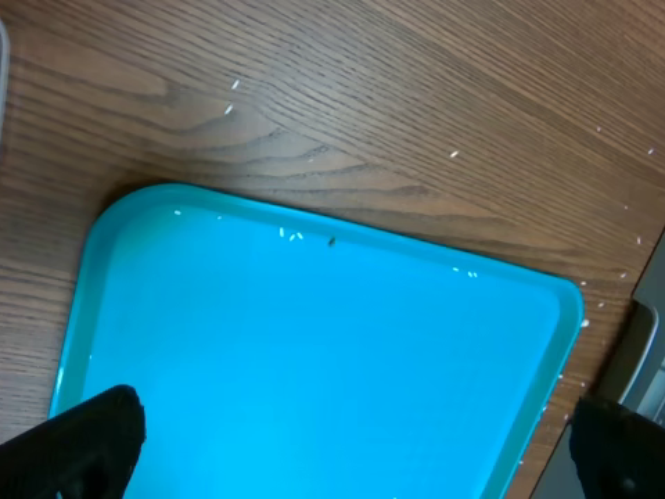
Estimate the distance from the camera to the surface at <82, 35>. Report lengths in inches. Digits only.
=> 9.2
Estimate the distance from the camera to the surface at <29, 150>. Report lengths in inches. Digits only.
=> 9.5
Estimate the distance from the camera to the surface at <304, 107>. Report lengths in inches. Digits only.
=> 11.0
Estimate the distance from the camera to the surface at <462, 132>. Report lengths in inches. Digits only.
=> 12.7
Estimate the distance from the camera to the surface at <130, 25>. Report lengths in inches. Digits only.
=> 9.4
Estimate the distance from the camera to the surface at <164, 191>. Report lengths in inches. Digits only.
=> 10.3
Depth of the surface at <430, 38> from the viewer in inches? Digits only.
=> 11.5
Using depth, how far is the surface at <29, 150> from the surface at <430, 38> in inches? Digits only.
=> 9.6
